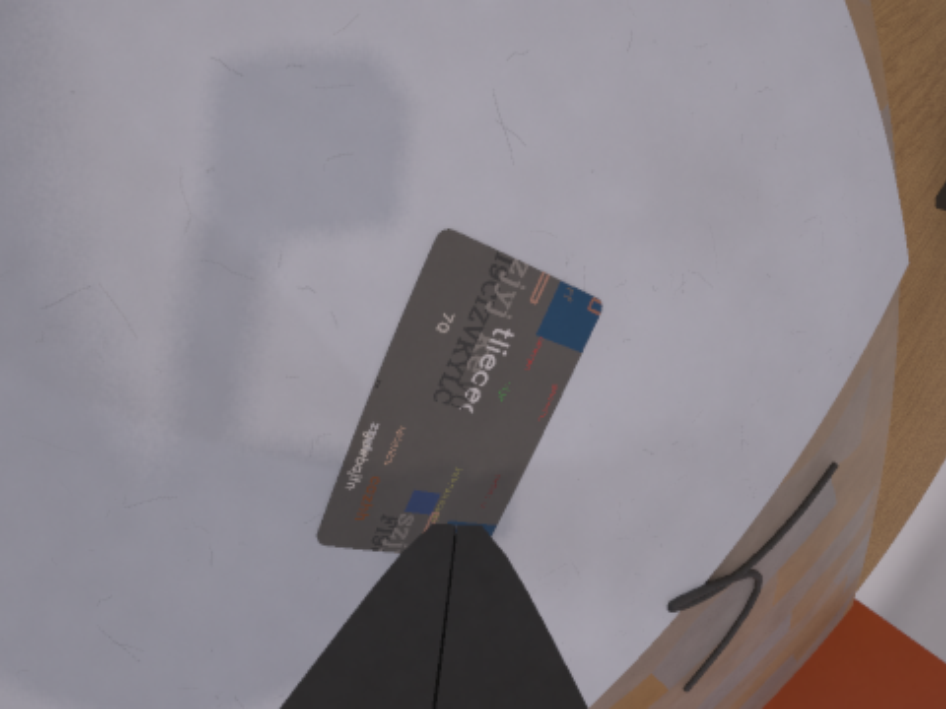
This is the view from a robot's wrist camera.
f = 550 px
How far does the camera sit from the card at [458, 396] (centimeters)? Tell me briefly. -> Roughly 13.5 cm.
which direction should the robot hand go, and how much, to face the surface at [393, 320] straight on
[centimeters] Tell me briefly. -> About 1.4 cm left and 5.1 cm up.
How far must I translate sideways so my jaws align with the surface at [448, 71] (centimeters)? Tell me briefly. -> Something like 0.1 cm left.
